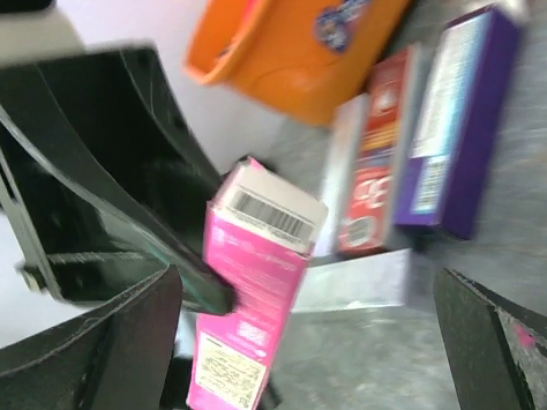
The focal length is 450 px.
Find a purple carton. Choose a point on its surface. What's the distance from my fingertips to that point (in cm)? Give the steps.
Where the fingertips would meet: at (308, 280), depth: about 14.9 cm
Purple carton: at (469, 82), depth: about 33.9 cm
Forward = object depth - fingertip depth = 33.9 - 14.9 = 19.0 cm
Right of the fingertips: about 11.9 cm
Down from the fingertips: about -12.2 cm
Straight-line distance = sqrt(forward^2 + right^2 + down^2) = sqrt(19.0^2 + 11.9^2 + (-12.2)^2) = 25.5 cm
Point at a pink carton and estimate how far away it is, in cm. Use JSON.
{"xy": [263, 224], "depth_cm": 15.4}
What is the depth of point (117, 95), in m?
0.204
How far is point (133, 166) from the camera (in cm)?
21.5
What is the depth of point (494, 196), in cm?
33.3
